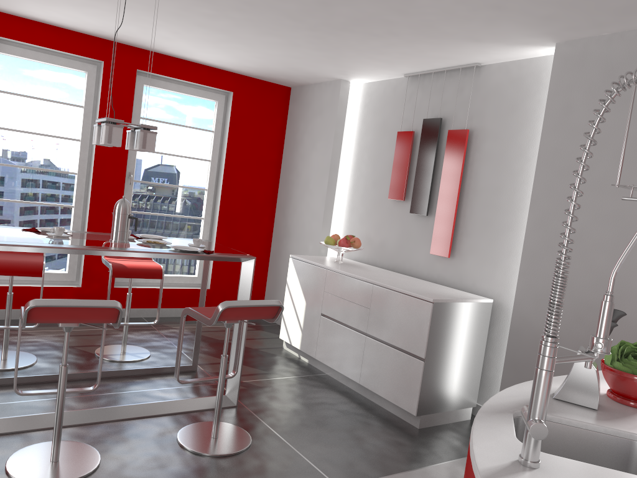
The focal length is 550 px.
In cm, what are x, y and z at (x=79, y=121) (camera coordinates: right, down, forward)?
(-222, -109, 511)

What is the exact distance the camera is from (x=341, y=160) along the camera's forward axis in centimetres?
564

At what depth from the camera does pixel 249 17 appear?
12.5ft

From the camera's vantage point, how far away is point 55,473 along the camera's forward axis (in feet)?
8.39

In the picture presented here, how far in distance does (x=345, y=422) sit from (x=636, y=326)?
1.82 m

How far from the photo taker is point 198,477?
271cm

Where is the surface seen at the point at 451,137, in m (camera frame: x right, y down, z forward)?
(1.05, -0.80, 4.36)

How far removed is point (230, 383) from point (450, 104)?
2.75 metres

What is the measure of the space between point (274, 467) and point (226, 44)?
11.0 ft

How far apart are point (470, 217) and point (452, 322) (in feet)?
3.04

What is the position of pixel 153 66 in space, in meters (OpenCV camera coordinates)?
(-1.58, -1.66, 5.30)

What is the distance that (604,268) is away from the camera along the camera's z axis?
10.3ft

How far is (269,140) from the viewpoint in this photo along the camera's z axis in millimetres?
6096

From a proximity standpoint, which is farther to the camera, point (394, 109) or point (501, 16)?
point (394, 109)

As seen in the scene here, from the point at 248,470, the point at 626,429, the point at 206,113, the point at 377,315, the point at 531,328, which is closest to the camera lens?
the point at 626,429

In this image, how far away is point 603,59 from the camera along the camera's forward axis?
3.23m

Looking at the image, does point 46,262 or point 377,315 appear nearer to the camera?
point 377,315

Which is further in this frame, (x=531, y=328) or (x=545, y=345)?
(x=531, y=328)

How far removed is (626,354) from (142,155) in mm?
4692

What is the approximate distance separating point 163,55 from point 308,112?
1538 mm

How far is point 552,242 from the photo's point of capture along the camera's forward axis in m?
3.42

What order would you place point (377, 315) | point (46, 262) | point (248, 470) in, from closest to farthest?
point (248, 470) → point (377, 315) → point (46, 262)

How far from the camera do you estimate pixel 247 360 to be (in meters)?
4.63
